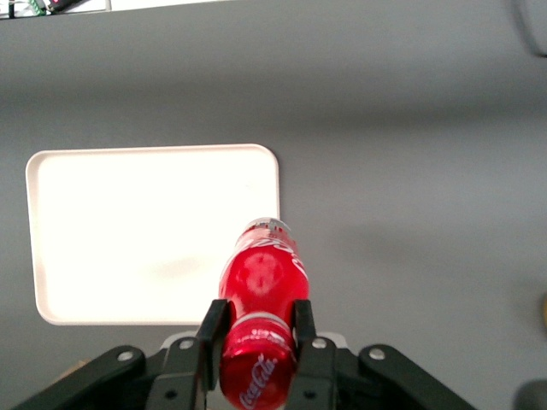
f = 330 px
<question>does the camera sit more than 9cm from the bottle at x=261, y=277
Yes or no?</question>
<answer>yes</answer>
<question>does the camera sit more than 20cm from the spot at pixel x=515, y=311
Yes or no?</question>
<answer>yes</answer>
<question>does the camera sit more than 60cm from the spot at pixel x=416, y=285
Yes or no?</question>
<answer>no</answer>
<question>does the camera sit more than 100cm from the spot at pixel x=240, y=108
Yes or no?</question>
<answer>no</answer>
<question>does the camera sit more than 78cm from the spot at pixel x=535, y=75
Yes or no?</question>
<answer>no</answer>
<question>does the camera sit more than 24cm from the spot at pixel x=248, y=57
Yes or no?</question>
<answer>yes</answer>
